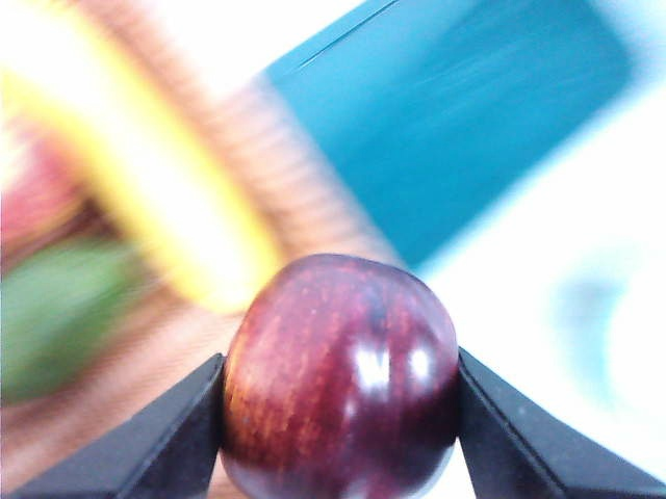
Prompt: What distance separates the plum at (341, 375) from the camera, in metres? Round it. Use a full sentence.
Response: Relative to the camera, the plum at (341, 375) sits at a depth of 0.09 m.

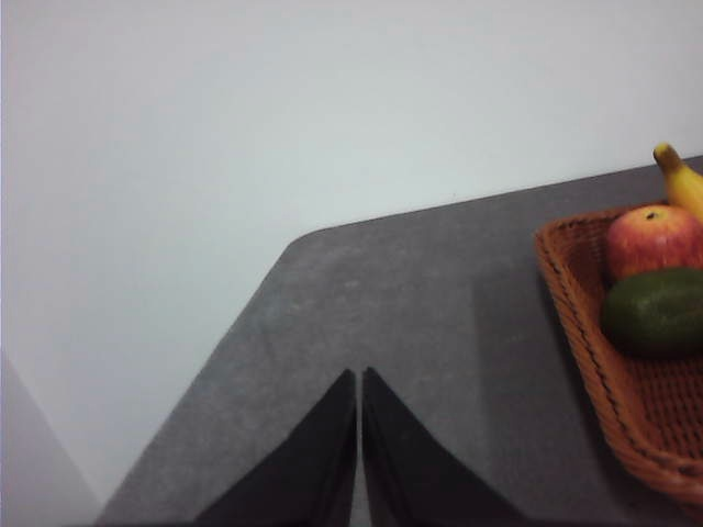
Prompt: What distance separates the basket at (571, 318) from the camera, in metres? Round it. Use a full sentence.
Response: Relative to the camera, the basket at (571, 318) sits at a depth of 0.32 m.

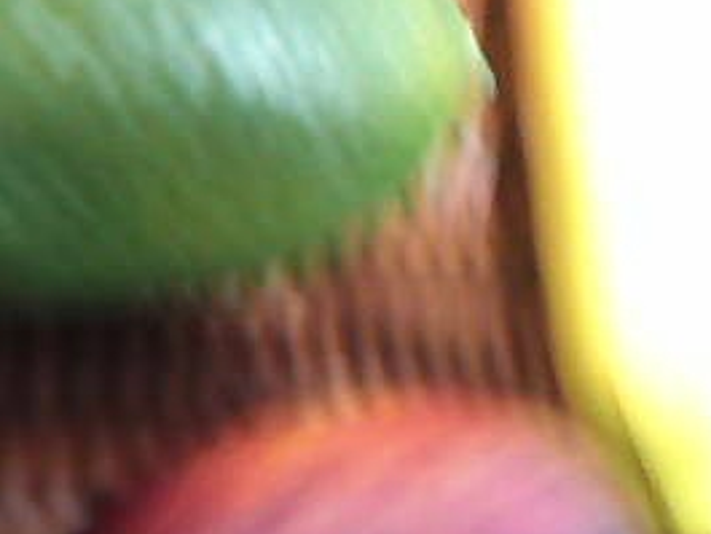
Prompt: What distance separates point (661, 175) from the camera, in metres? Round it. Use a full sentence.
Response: Relative to the camera, point (661, 175) sits at a depth of 0.15 m.

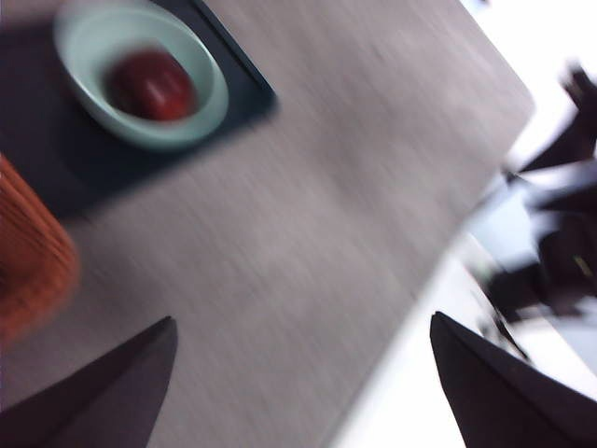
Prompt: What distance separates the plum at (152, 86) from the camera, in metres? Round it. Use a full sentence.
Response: Relative to the camera, the plum at (152, 86) sits at a depth of 0.34 m.

